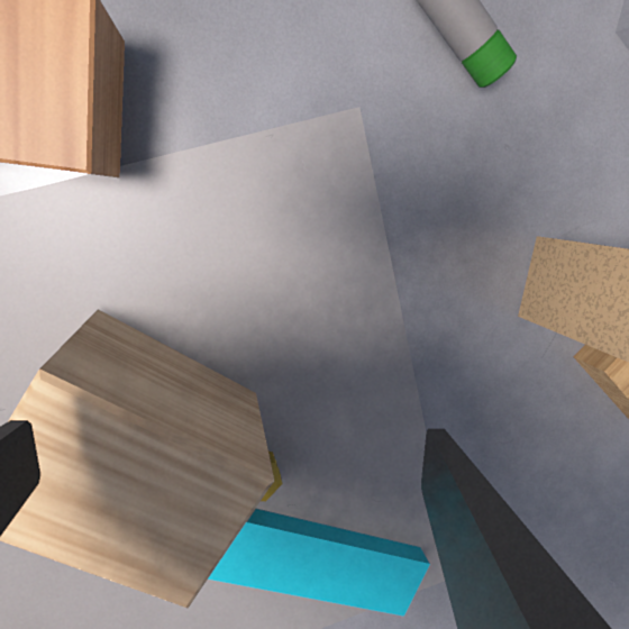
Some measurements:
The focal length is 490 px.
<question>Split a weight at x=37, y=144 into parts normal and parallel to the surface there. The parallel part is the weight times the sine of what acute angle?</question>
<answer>Approx. 0°</answer>
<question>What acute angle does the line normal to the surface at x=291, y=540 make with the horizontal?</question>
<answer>Approx. 90°</answer>
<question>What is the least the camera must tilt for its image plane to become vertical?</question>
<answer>Approx. 72°</answer>
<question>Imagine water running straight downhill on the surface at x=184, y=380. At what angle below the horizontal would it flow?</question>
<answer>Approx. 90°</answer>
